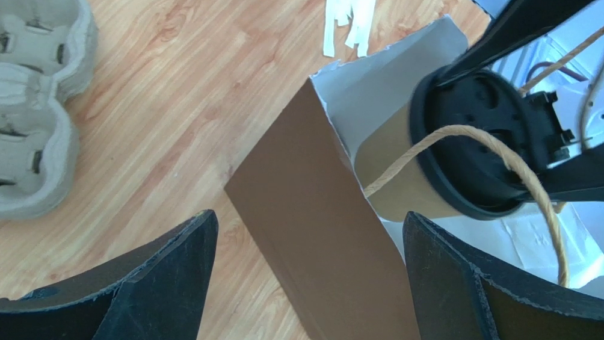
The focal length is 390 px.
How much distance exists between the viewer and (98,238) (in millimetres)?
385

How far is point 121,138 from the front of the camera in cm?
41.6

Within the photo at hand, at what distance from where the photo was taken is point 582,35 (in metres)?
0.692

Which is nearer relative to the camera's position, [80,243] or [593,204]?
[80,243]

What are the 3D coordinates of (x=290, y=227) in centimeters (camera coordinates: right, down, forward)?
(-0.9, 4.7, 32.0)

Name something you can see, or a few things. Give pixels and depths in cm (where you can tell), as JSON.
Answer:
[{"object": "takeout coffee", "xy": [474, 145]}, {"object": "twine handle", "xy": [500, 143]}, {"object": "loose pulp tray", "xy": [8, 97], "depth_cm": 32.1}]

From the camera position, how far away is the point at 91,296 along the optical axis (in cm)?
7.1

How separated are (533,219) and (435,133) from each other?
0.467 ft

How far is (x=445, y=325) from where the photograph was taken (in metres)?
0.101

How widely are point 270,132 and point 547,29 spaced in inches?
6.68

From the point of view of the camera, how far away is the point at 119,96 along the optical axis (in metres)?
0.426

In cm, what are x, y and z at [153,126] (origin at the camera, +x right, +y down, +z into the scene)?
(-16.3, -4.8, 43.0)

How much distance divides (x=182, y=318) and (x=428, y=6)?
650 millimetres

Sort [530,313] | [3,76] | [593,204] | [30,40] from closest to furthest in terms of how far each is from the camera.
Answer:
[530,313] → [3,76] → [30,40] → [593,204]

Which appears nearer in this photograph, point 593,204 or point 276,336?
point 276,336

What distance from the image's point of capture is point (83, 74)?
0.361m

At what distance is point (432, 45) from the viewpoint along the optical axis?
0.245 metres

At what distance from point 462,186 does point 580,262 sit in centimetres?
12.1
